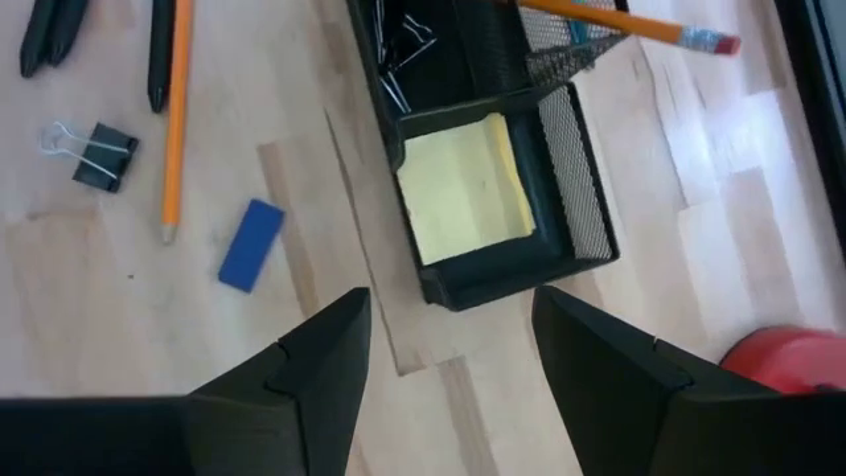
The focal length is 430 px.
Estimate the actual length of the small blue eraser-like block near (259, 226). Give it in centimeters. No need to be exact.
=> around 5 cm
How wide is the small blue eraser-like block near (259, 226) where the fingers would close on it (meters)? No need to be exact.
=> Something like 0.02 m.
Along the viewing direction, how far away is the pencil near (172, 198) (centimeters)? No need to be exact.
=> It's 23 cm away.
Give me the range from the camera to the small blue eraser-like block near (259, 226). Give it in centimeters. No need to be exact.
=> Around 24 cm.
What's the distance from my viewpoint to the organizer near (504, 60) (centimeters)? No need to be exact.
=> 27 cm, roughly.
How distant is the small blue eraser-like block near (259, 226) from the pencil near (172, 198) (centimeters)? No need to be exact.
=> Estimated: 5 cm.
